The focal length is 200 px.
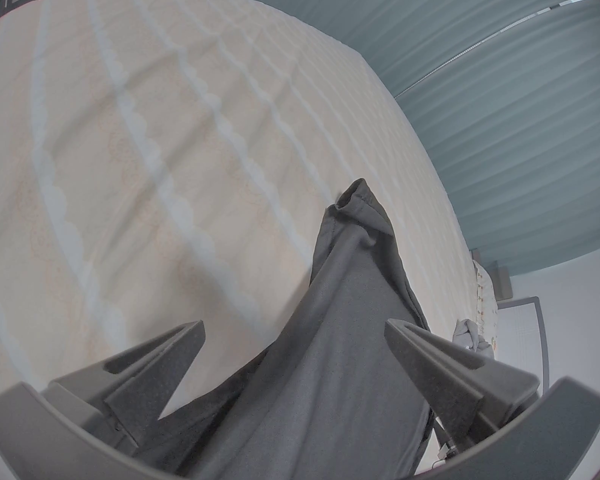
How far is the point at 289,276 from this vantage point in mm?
168

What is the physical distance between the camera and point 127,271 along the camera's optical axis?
9.5cm

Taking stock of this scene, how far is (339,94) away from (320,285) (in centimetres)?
40.2

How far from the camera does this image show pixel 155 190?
0.376ft

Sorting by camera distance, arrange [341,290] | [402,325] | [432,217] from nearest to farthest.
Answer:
[402,325]
[341,290]
[432,217]

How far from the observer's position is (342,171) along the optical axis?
0.26 metres

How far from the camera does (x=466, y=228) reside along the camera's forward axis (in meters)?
1.26

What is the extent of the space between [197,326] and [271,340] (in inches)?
2.73

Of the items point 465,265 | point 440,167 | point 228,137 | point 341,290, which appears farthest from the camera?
point 440,167

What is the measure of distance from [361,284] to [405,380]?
18.4cm

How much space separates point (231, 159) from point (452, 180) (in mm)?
1546

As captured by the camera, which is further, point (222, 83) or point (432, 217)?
point (432, 217)

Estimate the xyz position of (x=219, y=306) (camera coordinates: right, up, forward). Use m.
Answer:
(-0.055, -0.047, 0.126)

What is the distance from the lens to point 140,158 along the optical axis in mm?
110

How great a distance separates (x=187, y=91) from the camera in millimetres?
141

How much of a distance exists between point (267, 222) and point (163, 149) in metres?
0.10

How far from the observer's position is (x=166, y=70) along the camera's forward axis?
0.13 meters

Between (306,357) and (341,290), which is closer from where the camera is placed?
(306,357)

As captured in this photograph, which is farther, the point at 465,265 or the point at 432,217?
the point at 465,265

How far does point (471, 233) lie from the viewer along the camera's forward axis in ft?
4.11

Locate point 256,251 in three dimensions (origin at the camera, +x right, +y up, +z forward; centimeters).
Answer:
(-3.5, -0.9, 15.4)

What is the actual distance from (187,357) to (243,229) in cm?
10.0

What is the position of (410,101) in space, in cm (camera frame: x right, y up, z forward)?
(73.9, 89.7, 101.2)
